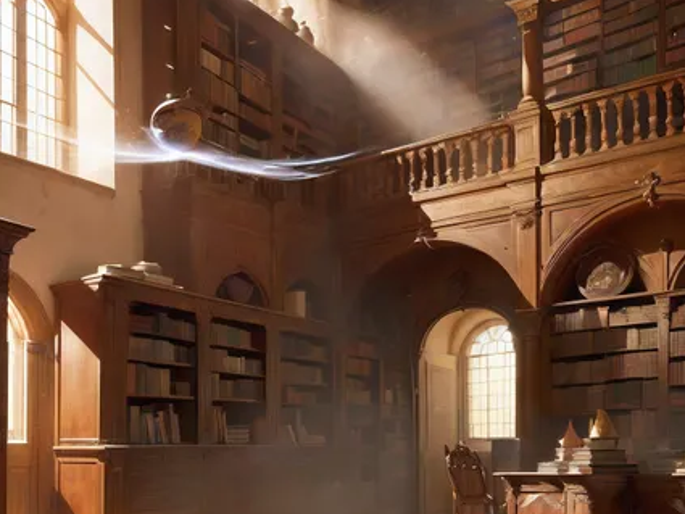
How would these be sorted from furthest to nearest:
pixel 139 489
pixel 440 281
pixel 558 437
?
pixel 440 281, pixel 558 437, pixel 139 489

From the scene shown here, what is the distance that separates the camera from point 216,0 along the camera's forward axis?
422 inches

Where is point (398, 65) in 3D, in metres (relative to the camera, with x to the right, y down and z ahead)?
(0.68, -2.33, 12.96)

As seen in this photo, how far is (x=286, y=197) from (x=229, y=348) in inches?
76.9

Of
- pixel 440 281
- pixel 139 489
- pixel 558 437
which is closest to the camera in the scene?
pixel 139 489

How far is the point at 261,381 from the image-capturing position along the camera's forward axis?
33.9 feet

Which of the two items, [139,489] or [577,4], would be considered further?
[577,4]

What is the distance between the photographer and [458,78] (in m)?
12.5

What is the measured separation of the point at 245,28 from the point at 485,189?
122 inches

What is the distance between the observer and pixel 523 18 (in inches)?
412

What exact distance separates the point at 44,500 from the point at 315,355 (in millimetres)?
3512

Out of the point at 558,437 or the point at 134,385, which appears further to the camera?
the point at 558,437

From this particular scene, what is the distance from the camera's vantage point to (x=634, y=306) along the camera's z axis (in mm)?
9862

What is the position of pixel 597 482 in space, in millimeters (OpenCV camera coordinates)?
(1396, 1236, 5875)

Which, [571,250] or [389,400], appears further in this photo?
[389,400]

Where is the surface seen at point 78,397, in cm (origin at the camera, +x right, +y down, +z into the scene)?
(-205, 109, 853)

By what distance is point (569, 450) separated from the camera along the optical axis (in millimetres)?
6195

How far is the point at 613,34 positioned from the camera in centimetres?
1088

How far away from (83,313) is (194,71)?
2.81 m

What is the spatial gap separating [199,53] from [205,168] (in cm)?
112

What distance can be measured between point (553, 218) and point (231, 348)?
128 inches

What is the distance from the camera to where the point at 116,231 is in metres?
9.75

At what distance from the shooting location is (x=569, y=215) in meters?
9.87
